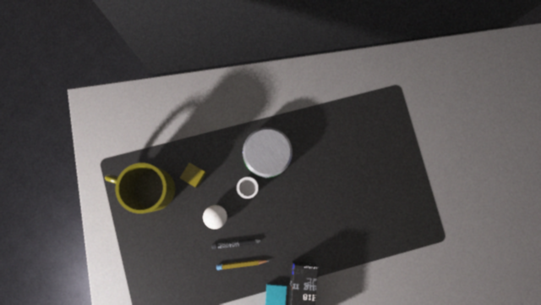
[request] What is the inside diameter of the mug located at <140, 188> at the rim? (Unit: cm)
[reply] 6.8
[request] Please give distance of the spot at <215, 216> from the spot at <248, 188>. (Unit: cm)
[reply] 8.2
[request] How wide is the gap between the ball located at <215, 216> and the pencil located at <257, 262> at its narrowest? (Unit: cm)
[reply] 6.3
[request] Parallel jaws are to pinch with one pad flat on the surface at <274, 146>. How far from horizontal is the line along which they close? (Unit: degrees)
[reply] 90
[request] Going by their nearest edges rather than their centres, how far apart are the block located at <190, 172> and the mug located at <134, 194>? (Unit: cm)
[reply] 1.5
